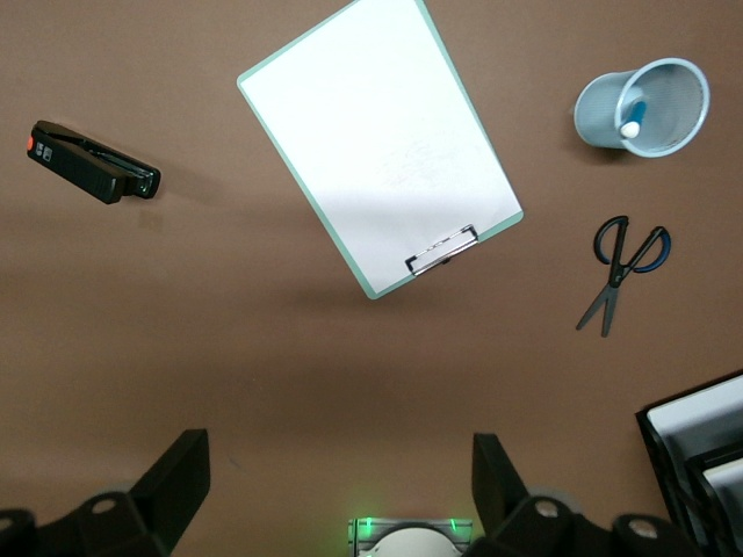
how much sideways and how much vertical for the gripper to target the blue marker
I need it in inches. Format: JSON Positive means right and up.
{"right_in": 10.0, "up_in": 6.8}
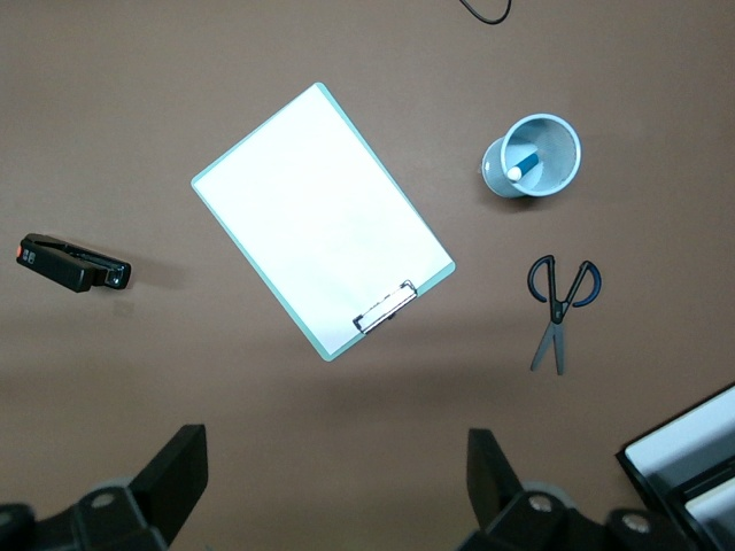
how much sideways and how much vertical for the gripper to target the blue marker
I need it in inches. Format: JSON Use signs: + is right and up.
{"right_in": 6.6, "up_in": 5.2}
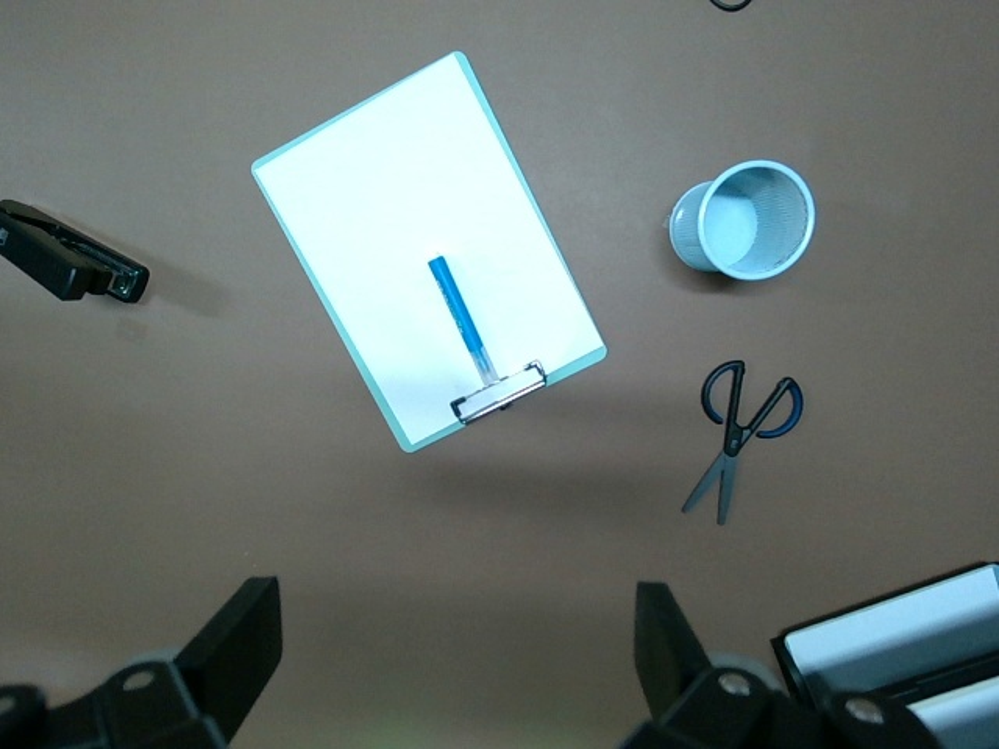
how much sideways and how much vertical for the gripper to target the blue marker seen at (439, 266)
I need it in inches. Format: JSON Positive means right and up.
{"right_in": -1.7, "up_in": 4.5}
